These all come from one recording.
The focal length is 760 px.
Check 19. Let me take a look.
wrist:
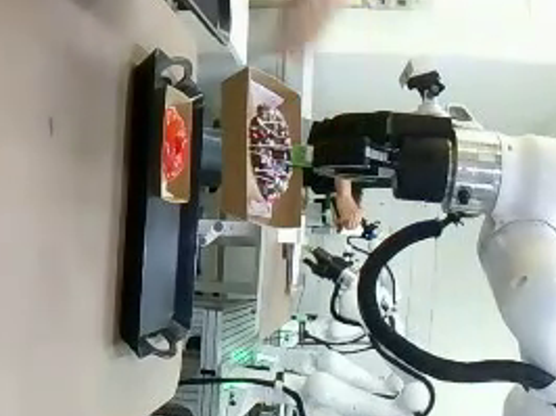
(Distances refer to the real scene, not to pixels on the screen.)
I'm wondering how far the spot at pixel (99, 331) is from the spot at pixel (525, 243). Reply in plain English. Looks like 47.0 cm.
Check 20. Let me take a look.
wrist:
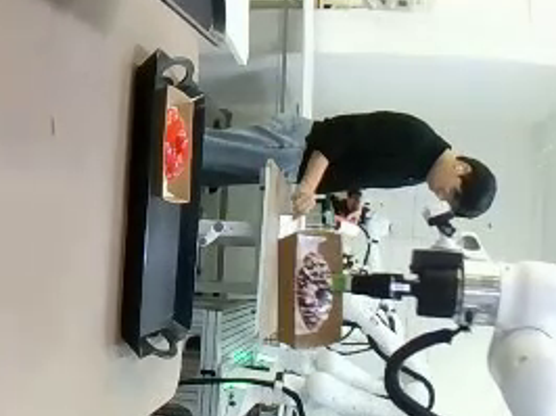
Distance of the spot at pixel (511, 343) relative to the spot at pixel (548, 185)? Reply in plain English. 419.3 cm or so.
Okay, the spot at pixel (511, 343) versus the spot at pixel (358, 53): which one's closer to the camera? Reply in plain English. The spot at pixel (511, 343), by the look of it.
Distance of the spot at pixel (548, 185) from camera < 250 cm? no
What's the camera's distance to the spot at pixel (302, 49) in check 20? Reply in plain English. That's 447.0 cm.
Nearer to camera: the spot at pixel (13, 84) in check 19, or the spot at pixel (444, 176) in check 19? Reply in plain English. The spot at pixel (13, 84) in check 19 sits closer.
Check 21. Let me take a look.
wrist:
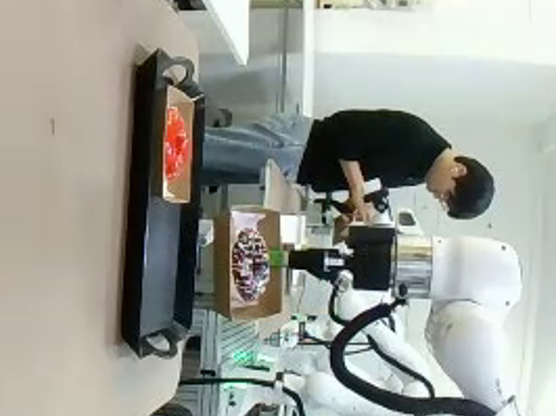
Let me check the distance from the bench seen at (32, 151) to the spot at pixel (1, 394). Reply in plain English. Roughly 21.0 cm.
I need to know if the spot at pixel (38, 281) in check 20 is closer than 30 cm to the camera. no
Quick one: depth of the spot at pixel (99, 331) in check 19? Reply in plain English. 81.2 cm from the camera.
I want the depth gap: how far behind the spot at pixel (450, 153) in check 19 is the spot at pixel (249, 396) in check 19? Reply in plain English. The gap is 214.1 cm.
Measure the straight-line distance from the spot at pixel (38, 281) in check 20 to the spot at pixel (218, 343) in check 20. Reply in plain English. Close to 207.0 cm.
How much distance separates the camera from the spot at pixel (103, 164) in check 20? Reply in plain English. Its depth is about 81.1 cm.
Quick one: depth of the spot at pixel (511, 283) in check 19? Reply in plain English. The spot at pixel (511, 283) in check 19 sits about 76.1 cm away.
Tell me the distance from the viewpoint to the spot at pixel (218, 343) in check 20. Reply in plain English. Its depth is about 267.4 cm.
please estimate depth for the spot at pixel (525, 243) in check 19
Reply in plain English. Roughly 76.4 cm.
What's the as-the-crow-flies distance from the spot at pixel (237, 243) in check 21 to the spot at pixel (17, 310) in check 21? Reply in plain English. It's about 36.3 cm.
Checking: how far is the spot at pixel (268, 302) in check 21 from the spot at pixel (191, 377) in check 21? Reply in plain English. Roughly 161.4 cm.
